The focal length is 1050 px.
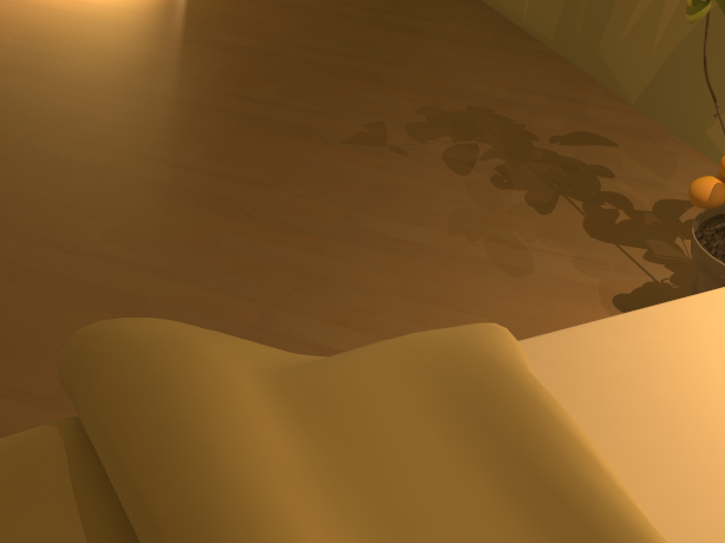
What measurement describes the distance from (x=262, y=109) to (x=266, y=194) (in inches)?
17.0

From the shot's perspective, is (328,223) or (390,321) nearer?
(390,321)

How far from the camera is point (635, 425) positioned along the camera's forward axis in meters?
1.15

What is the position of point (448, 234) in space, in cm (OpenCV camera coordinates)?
(18, -8, 219)

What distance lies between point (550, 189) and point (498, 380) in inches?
52.7

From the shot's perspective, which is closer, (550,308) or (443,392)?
(443,392)

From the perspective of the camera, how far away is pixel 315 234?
2179mm

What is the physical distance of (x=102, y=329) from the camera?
115cm

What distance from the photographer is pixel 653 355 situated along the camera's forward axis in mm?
1250

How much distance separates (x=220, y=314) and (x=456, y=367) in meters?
0.88

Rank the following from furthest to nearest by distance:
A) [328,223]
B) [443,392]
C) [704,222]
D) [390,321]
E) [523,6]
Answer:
[523,6]
[328,223]
[390,321]
[704,222]
[443,392]

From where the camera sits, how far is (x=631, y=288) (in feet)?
6.72

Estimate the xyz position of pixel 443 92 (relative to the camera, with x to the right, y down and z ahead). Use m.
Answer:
(0.22, -0.48, 2.79)

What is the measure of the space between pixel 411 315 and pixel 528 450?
3.09 ft

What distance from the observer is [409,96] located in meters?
2.77

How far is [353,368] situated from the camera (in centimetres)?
116

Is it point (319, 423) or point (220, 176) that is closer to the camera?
point (319, 423)

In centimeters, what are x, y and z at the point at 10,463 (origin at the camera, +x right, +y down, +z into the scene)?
(-33, 18, 103)

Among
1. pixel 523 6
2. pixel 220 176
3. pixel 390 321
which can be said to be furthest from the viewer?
pixel 523 6

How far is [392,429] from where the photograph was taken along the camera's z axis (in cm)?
108

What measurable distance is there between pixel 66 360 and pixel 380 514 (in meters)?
0.39

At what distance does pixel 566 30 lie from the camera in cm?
300

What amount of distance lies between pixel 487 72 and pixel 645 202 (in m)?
0.77
